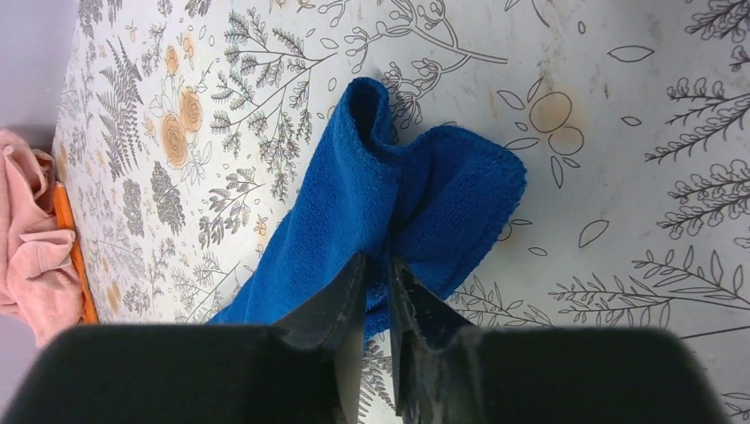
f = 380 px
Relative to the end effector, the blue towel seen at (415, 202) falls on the right.
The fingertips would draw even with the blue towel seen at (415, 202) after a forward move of 12 mm.
